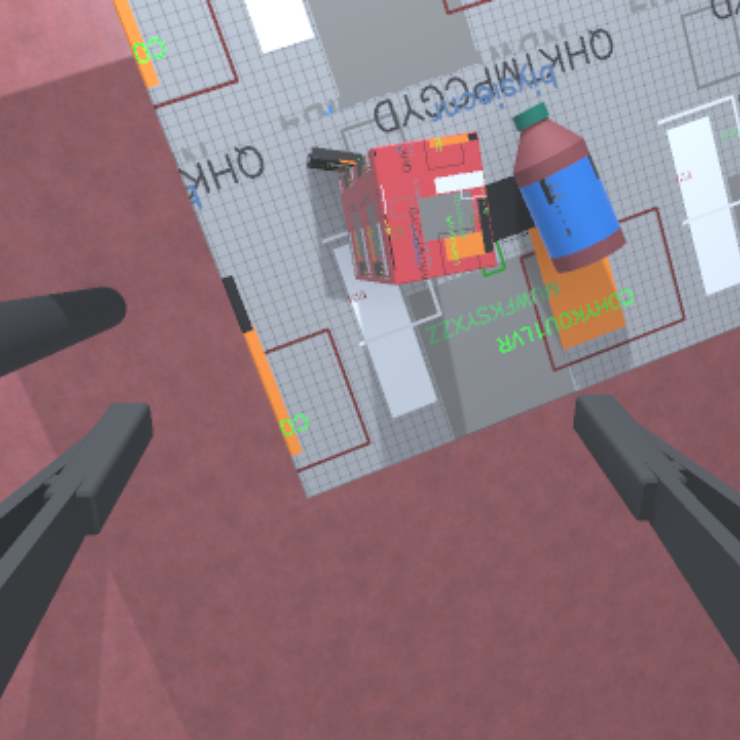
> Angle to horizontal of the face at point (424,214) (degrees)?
0°
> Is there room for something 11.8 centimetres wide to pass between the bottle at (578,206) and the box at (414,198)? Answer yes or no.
no
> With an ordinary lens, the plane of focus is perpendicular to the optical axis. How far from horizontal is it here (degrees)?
13°
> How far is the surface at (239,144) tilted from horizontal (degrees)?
0°
